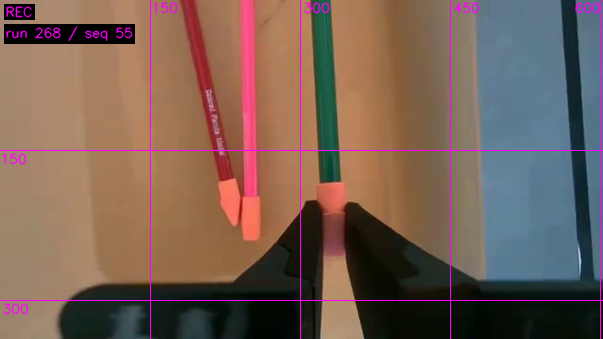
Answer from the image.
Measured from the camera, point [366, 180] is 19.1 centimetres away.
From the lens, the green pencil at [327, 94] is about 10.4 centimetres away.
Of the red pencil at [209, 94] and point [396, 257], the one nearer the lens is point [396, 257].
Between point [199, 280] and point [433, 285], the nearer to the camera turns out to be point [433, 285].
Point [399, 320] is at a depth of 5.8 centimetres.
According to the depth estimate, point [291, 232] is 8.3 centimetres from the camera.
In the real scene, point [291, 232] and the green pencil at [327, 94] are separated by 4.9 centimetres, point to point.
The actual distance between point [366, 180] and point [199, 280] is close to 11.5 centimetres.
